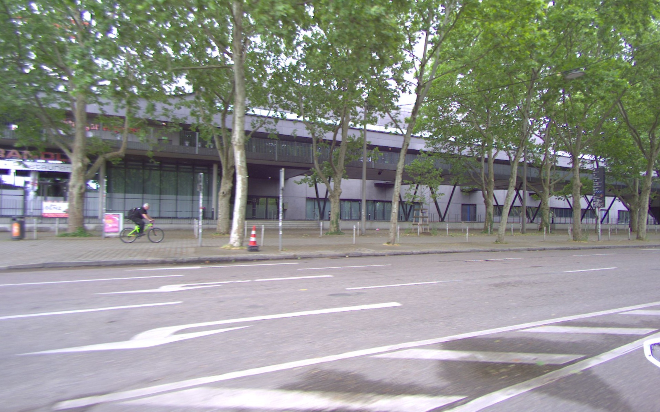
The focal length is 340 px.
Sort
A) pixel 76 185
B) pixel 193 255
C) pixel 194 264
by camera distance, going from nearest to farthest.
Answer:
pixel 194 264 < pixel 193 255 < pixel 76 185

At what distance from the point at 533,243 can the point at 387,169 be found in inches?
678

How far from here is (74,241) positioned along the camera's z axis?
14344mm

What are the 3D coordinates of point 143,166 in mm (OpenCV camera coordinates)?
(-15391, -3258, 27506)

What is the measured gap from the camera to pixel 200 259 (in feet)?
37.0

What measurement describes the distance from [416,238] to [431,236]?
8.06 ft

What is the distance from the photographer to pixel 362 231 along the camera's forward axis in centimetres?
2363

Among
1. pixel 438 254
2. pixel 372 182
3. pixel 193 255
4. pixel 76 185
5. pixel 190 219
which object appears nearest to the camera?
pixel 193 255

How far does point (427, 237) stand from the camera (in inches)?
820

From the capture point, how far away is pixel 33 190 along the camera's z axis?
22970 millimetres

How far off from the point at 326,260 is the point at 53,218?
67.8 feet

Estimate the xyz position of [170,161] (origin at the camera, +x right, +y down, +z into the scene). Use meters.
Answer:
(-13.57, -3.77, 28.32)

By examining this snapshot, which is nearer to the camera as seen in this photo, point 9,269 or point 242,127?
point 9,269

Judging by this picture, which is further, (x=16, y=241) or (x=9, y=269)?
(x=16, y=241)

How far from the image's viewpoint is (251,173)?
126 feet

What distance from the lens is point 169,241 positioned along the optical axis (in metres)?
14.9

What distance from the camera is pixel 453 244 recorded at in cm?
1672

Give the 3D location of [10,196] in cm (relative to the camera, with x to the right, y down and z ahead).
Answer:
(-2296, -80, 2417)

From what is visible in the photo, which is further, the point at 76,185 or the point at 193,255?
the point at 76,185

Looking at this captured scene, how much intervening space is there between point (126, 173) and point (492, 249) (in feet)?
88.7

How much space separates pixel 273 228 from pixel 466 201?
36338 millimetres

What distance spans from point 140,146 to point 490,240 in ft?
77.4

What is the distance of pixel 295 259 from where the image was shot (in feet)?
37.6
